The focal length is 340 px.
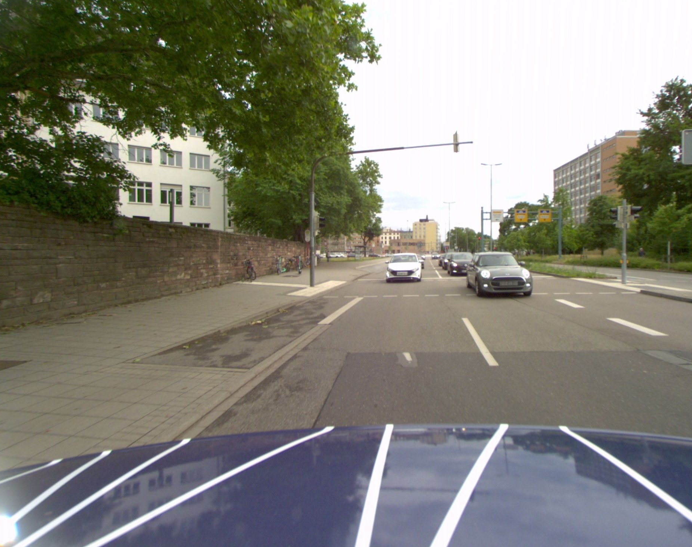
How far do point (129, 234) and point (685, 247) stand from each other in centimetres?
4155

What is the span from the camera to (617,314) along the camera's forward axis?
24.7ft

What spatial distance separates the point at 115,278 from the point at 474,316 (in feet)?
29.7

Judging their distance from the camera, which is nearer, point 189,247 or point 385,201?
point 189,247

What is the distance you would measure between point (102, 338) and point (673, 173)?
4217cm

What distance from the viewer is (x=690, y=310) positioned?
7.50 meters

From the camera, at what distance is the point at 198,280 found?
514 inches

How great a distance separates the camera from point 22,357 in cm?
585

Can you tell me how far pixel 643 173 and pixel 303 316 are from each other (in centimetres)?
3697

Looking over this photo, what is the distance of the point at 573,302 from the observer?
9299 millimetres

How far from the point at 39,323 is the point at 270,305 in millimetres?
4933

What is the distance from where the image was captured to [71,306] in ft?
27.2

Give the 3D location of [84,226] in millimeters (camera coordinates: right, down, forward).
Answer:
(-5721, -1073, 8408)

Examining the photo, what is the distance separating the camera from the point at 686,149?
8026mm

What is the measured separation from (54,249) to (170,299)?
4.00 meters

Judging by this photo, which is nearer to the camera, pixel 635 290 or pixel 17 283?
pixel 17 283

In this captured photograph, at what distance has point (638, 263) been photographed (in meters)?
25.4

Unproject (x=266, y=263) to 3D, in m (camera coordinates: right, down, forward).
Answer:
(-4.45, -0.64, 20.66)

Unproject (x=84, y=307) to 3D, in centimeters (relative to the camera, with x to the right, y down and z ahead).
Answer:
(-578, 73, 858)

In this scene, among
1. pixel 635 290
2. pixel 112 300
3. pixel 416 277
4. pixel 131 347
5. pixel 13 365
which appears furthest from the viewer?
pixel 416 277

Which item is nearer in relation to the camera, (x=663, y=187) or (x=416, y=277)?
(x=416, y=277)

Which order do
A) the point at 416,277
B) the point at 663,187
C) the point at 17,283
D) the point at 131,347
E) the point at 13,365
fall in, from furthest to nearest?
1. the point at 663,187
2. the point at 416,277
3. the point at 17,283
4. the point at 131,347
5. the point at 13,365

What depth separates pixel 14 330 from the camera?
717cm
